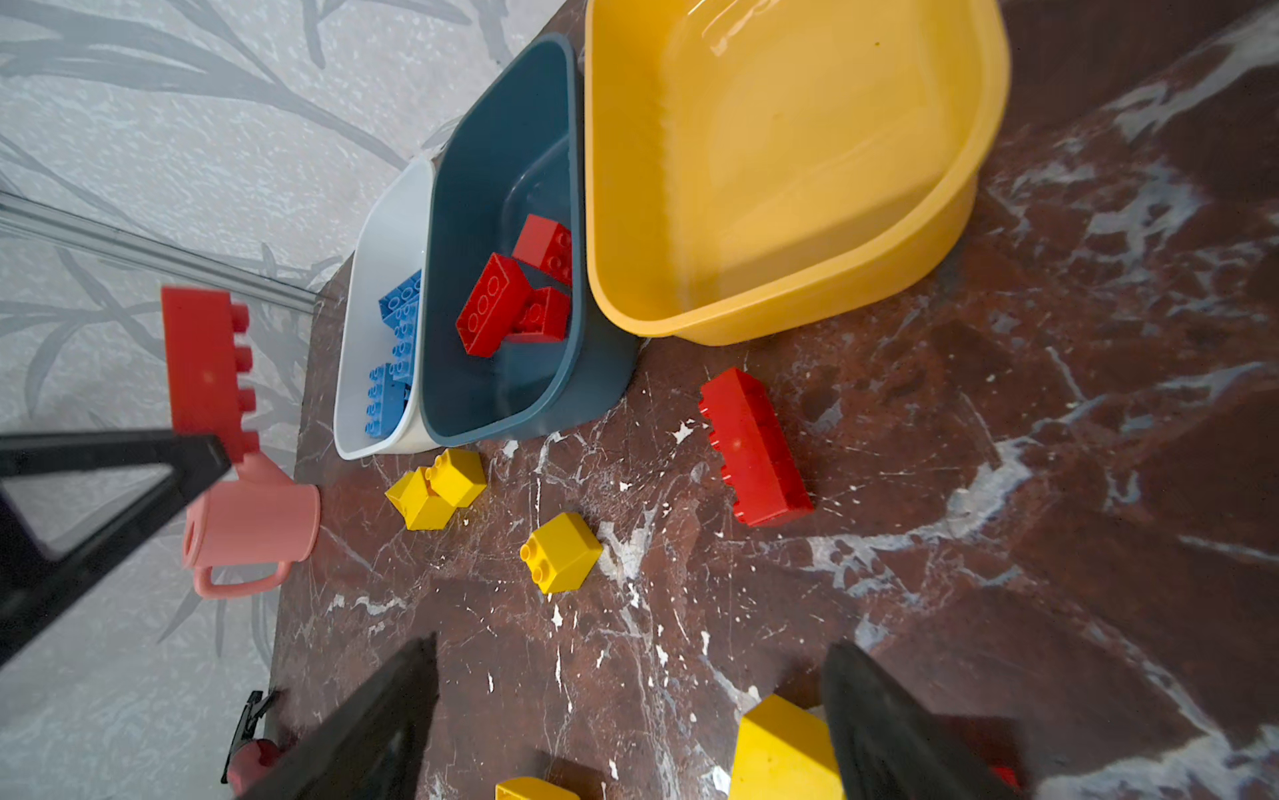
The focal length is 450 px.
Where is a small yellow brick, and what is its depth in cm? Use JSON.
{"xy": [561, 551], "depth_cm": 26.7}
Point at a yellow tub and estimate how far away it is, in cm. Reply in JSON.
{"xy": [793, 129], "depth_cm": 23.6}
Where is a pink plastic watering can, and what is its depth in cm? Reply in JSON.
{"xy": [255, 518], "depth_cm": 54.1}
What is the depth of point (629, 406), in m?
0.28
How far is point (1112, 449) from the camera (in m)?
0.15
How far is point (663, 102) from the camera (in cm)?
29.1
